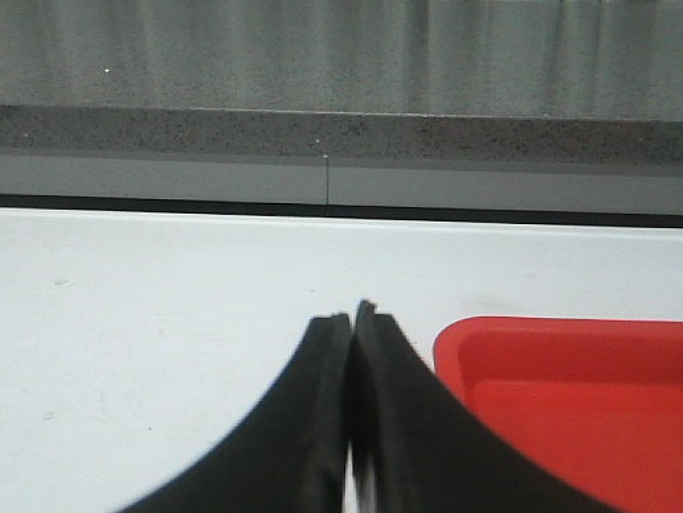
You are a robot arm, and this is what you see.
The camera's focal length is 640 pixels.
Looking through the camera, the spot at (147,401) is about 373mm away.
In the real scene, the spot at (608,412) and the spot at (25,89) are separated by 529mm, point to point.
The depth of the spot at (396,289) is 472mm.
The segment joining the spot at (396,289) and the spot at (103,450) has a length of 219mm.
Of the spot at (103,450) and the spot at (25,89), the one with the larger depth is the spot at (25,89).
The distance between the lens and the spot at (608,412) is 364mm.
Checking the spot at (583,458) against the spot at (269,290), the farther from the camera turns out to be the spot at (269,290).
